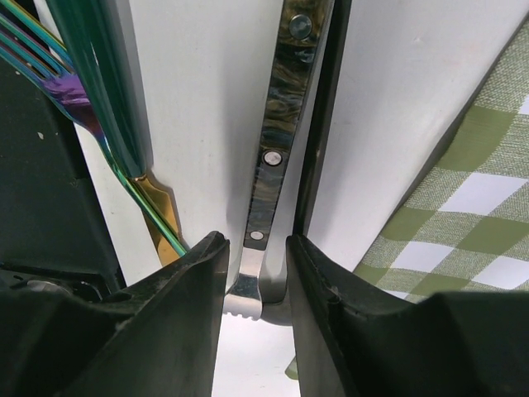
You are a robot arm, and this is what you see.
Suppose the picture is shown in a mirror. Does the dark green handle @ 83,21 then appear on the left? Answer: no
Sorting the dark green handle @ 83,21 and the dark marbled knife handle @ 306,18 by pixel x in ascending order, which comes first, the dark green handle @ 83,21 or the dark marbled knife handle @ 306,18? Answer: the dark green handle
